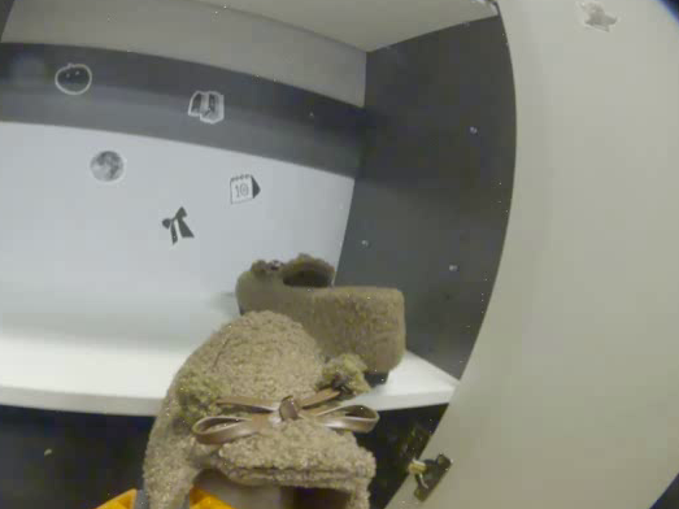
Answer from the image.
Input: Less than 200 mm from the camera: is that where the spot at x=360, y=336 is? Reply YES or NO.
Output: NO
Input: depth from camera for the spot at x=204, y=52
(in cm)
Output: 46.1 cm
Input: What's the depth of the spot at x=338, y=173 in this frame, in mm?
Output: 590 mm
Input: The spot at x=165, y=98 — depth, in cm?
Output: 44.4 cm
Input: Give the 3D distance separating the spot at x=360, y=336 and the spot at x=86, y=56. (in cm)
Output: 45.6 cm
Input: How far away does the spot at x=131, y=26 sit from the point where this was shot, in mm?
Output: 402 mm
